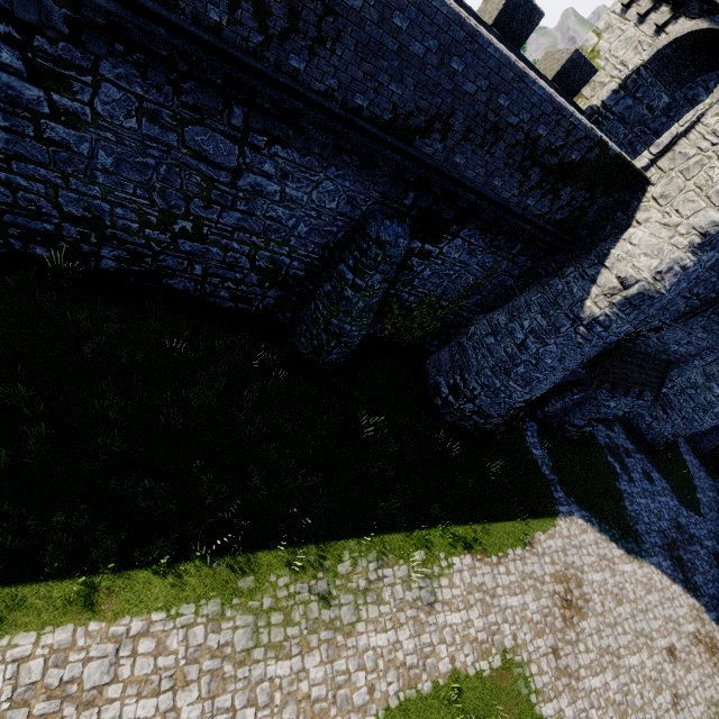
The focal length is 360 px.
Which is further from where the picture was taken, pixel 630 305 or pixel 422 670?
pixel 630 305

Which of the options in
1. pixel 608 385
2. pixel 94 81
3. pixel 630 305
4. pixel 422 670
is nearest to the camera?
pixel 94 81

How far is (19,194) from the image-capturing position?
8883 mm

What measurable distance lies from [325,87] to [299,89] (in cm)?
55

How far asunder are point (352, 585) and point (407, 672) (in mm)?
2521

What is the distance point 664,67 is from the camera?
11.8 m

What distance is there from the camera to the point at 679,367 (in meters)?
16.7

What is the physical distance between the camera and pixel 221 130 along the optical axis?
839 cm

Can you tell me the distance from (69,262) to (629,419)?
1316 inches

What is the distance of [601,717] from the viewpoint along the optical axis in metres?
11.8

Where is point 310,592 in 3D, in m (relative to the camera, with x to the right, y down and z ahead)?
(-1.29, 6.17, 9.51)

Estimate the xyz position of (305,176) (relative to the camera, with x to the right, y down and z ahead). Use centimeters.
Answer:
(-146, -490, 964)

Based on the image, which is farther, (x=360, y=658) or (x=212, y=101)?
(x=360, y=658)

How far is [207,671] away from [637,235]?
15.9 m

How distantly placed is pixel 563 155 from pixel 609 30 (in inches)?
303

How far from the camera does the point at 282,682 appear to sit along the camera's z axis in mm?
8219

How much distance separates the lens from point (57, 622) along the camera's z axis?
23.2 ft

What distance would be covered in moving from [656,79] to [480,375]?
11580 millimetres

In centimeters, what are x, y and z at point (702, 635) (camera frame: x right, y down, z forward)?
(1590, 1278, 1666)

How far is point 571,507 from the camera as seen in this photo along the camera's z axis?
17.2 meters

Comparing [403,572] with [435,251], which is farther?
[435,251]

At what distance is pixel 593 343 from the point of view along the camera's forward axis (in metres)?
12.2

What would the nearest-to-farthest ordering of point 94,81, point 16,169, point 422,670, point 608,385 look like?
point 94,81, point 16,169, point 422,670, point 608,385
